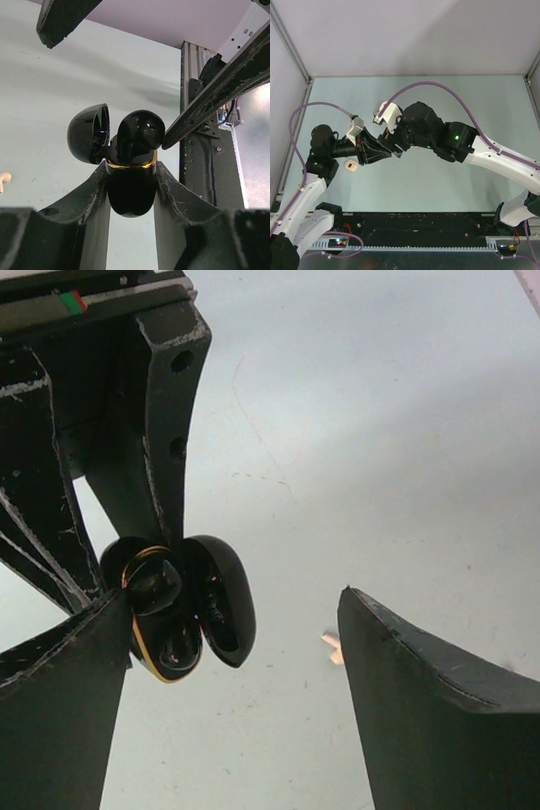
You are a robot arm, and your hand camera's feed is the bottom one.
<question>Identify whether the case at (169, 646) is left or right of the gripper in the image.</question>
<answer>left</answer>
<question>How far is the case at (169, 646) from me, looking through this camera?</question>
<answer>0.168 meters</answer>
